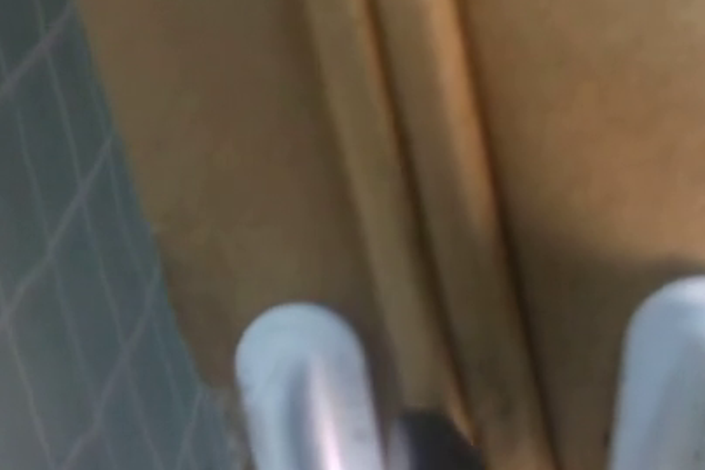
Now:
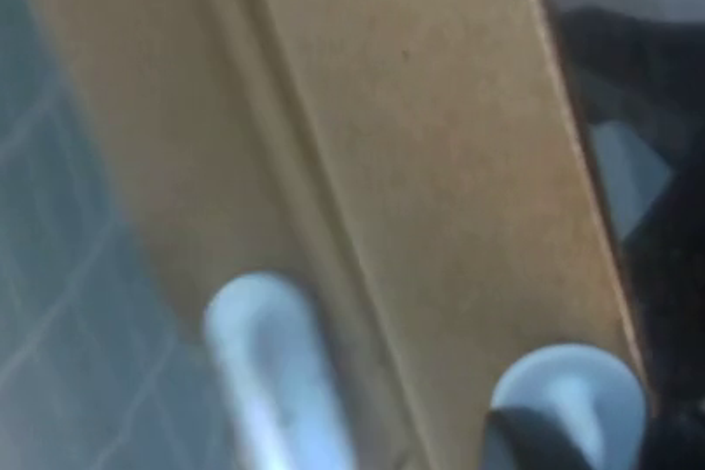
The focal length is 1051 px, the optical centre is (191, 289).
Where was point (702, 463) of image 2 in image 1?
on the gripper
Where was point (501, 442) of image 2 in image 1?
on the gripper
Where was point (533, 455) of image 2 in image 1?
on the gripper
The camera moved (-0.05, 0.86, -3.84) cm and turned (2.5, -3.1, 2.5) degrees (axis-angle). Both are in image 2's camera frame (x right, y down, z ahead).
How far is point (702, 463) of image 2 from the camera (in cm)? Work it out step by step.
Same point in image 1: it moves with the camera, so can't triangulate
Estimated depth ≈ 10.2 cm
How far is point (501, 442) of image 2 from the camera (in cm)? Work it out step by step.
Same point in image 1: it moves with the camera, so can't triangulate
Estimated depth ≈ 10.5 cm
